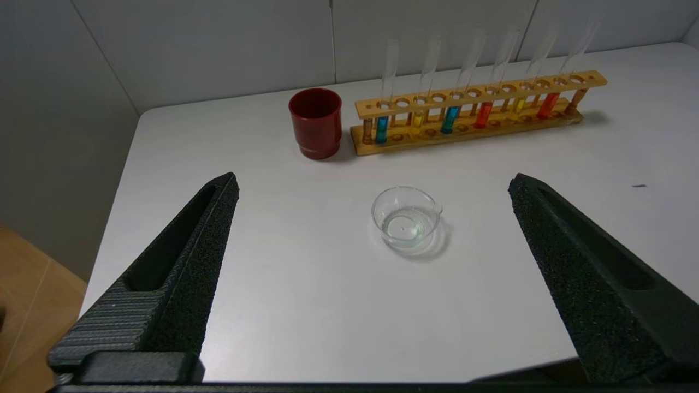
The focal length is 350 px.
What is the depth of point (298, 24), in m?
0.625
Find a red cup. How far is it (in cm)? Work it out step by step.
Position in the image: (314, 102)
Edge pixels: (311, 88), (326, 157)
Size in pixels = √((326 − 311)² + (157 − 88)²) = 71 px
Physical size ≈ 11.1 cm
Distance = focal length × physical size / size in pixels = 350 × 11.1 / 71 = 54.7 cm
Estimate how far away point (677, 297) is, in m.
0.072
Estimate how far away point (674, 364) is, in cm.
6.3
